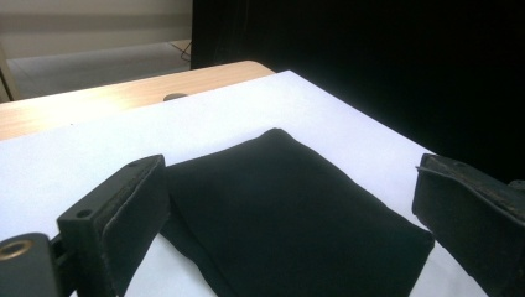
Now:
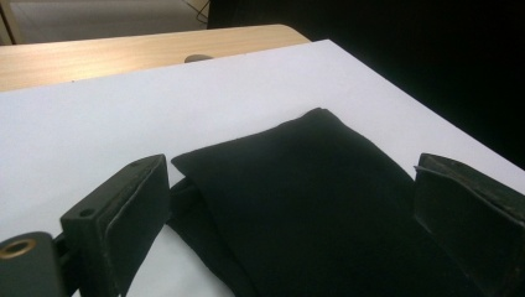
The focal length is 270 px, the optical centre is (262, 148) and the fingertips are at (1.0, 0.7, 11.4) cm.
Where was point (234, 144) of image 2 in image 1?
[201, 160]
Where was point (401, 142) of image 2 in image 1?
[348, 153]
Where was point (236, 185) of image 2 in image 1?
[203, 192]
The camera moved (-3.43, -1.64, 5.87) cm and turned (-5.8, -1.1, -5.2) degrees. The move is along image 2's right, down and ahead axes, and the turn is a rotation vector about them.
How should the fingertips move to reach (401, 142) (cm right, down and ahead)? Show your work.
Match in image 1: (348, 153)
Lens distortion: small
Without the rotation = (348, 153) rotated by (5.8, 1.1, 5.2) degrees = (354, 134)
Shift in x = 354 − 401 = -47 px
Pixels from centre = 354 − 262 = 92 px
Depth = (focal length × move right − pixels from centre × move ahead) ÷ shift = (270 × (-3.43) − 92 × 5.87) ÷ (-47) = (-926.1 − 540.04) ÷ (-47) = -1466.14 ÷ (-47) = 31.2 cm
Right of the camera ≈ 16.2 cm
Down from the camera ≈ -0.7 cm
Offset = (right, down, depth) − fingertips = (16.2, -0.7, 31.2) − (1.0, 0.7, 11.4) = (15.2, -1.4, 19.8) cm
Would the fingertips close on that exact spot? no
